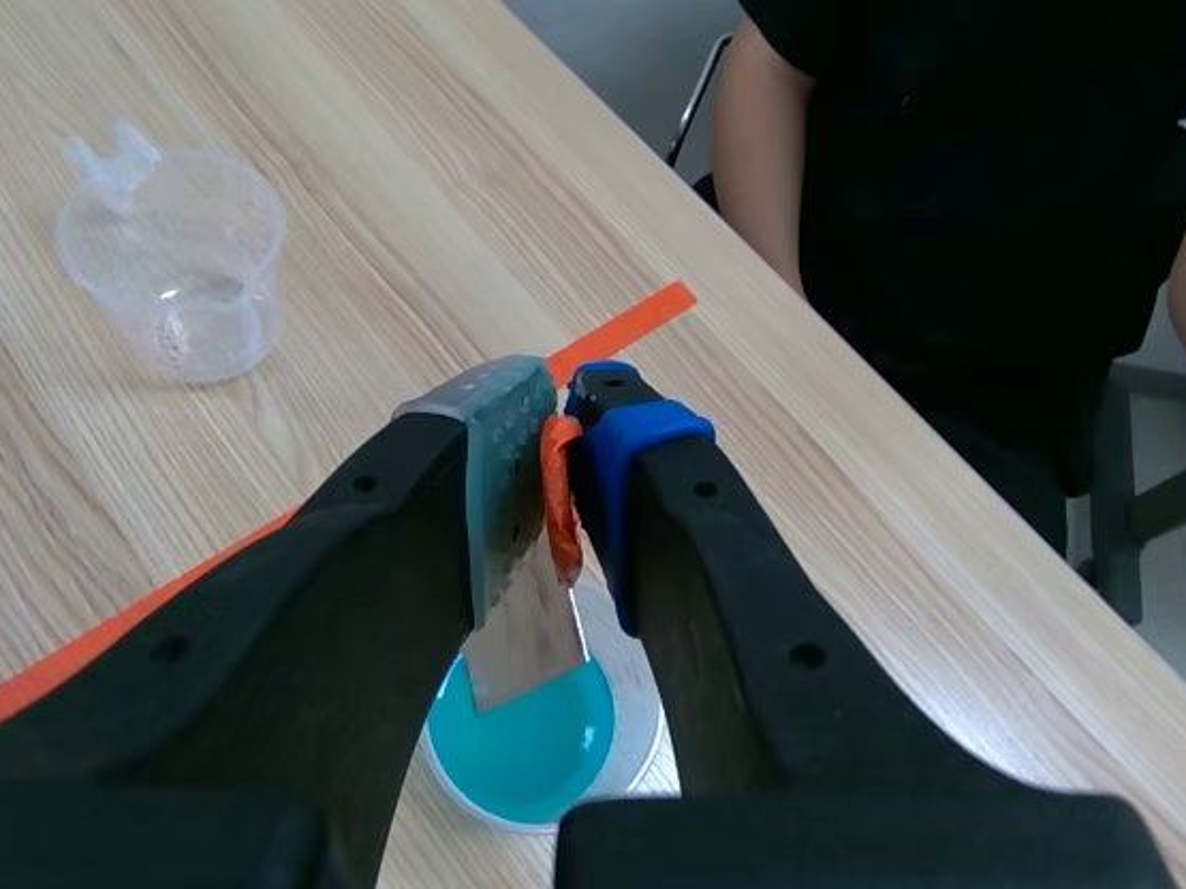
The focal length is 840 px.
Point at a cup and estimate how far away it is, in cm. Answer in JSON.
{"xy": [169, 236], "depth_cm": 42.2}
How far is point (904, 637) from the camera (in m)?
0.451
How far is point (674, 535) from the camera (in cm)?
8.5
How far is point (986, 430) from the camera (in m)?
0.714
